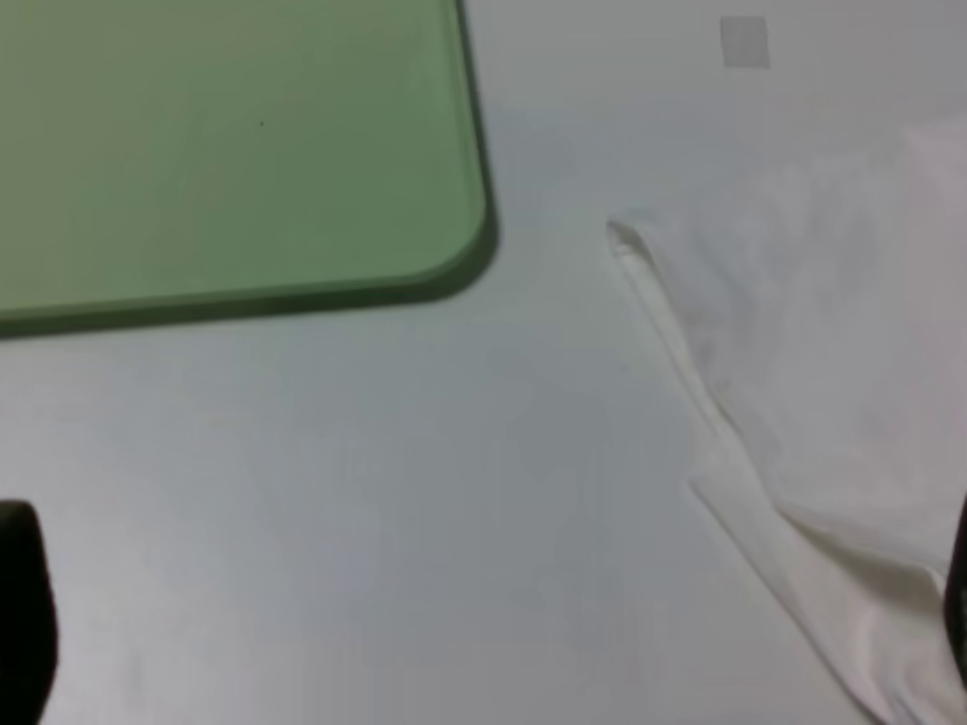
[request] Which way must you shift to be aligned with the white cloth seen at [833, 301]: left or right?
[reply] right
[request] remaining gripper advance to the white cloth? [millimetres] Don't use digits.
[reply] two hundred seventy-seven millimetres
